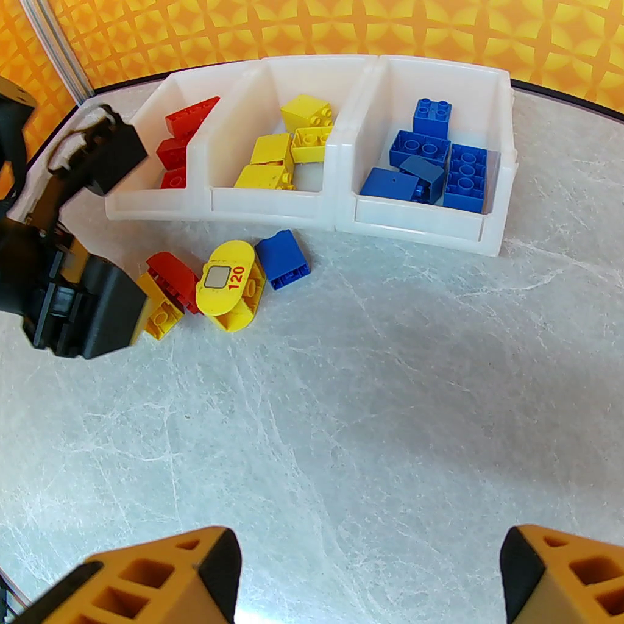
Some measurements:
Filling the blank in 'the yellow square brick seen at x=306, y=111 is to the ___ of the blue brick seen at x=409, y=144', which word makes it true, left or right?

left

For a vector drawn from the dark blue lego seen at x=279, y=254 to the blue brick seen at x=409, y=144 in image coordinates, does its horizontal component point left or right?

right

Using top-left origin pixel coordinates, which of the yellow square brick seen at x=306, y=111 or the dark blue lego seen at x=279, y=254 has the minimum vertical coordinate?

the yellow square brick

